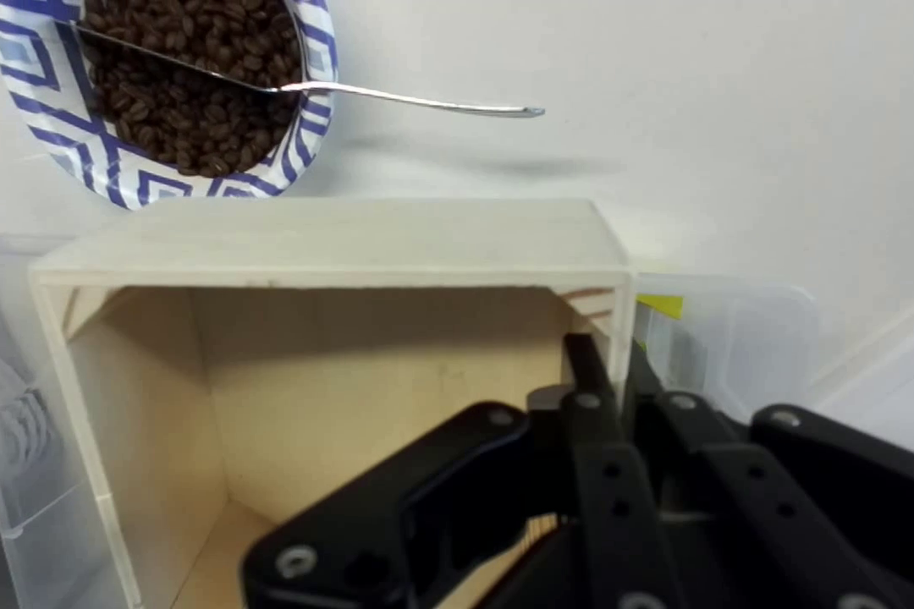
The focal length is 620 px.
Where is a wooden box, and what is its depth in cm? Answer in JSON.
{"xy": [278, 331], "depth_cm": 20.4}
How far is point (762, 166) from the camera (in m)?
0.322
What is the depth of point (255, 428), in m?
0.217
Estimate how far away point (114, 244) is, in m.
0.149
